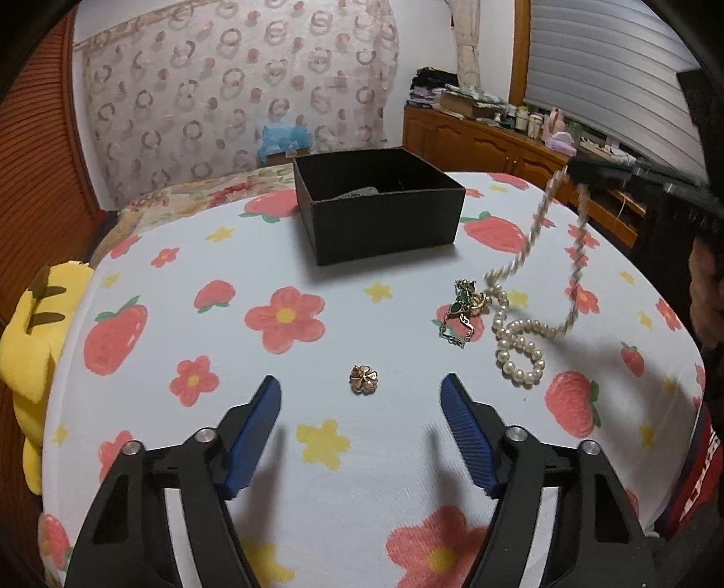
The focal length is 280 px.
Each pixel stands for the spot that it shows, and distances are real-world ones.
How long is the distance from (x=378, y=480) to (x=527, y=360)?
12.0 centimetres

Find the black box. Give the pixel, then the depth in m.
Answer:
(380, 204), 0.192 m

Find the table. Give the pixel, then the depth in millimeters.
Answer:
(151, 414), 125 millimeters

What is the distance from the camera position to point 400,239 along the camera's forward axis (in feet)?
0.729

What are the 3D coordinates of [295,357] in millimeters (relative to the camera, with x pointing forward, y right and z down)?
(161, -40, 29)

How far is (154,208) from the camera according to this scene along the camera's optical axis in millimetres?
891

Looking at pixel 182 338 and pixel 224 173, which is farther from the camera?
pixel 224 173

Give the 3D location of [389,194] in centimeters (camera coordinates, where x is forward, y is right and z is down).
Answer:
(18.8, 2.0, -8.1)

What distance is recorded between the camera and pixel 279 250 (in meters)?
0.234

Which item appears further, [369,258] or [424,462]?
[369,258]

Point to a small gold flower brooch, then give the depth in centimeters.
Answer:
[363,379], 14.8 centimeters

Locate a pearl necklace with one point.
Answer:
(521, 358)

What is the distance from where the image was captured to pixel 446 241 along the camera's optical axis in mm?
240

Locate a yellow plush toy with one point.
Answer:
[32,326]

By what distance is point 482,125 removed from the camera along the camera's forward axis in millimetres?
1261

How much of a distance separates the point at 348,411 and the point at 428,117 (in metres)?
2.157

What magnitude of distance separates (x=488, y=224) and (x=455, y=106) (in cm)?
171.5

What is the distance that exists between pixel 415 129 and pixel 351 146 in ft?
1.759

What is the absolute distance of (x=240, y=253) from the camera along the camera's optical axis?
0.232 metres

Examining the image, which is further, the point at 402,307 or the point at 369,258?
the point at 369,258

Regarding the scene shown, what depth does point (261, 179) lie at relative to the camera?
1.084 metres

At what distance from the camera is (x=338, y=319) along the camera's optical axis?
0.182 metres

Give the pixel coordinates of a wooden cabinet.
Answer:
[498,145]
